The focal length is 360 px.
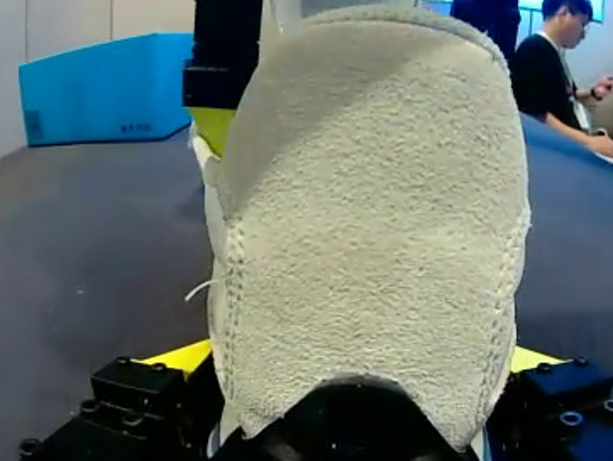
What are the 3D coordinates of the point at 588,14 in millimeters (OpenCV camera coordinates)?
(1149, -898, 936)

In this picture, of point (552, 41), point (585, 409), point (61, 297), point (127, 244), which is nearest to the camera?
point (585, 409)

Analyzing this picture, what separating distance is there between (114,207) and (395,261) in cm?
26.8

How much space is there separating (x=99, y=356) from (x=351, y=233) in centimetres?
13.7

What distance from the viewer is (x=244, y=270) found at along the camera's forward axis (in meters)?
0.072

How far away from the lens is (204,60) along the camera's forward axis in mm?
108

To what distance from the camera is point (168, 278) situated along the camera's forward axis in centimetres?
18.9

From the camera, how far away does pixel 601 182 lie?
31.4cm

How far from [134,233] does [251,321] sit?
19.5 cm

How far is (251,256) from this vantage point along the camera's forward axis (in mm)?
72

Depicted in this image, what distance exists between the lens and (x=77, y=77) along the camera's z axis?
0.400 m

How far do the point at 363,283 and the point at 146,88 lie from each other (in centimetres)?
44.4

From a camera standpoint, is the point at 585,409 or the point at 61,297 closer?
the point at 585,409

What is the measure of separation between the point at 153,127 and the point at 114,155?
6.7 centimetres

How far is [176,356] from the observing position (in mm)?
95

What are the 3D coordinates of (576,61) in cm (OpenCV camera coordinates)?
(158.7, -100.0, 150.9)

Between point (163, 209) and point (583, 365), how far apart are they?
272 millimetres

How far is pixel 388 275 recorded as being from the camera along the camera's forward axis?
0.217ft

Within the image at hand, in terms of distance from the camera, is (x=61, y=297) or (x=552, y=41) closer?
(x=61, y=297)

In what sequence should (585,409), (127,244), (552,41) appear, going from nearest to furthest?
(585,409) < (127,244) < (552,41)

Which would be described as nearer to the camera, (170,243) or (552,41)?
(170,243)

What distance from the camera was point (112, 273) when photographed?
19.0 centimetres

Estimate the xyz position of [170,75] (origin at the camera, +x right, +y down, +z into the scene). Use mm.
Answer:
(-188, -201, 423)
